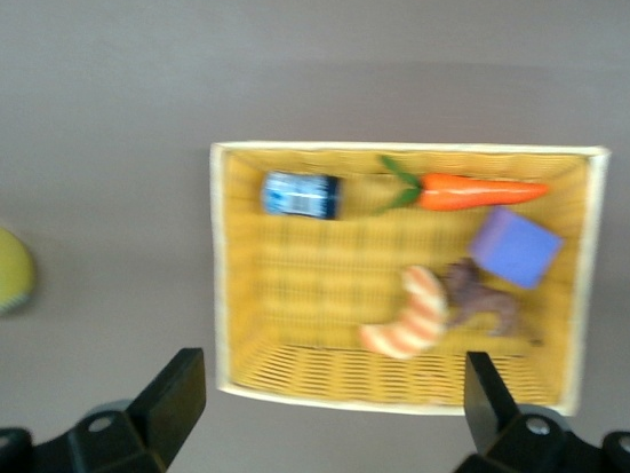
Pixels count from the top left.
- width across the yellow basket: 15.3 inches
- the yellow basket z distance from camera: 20.7 inches
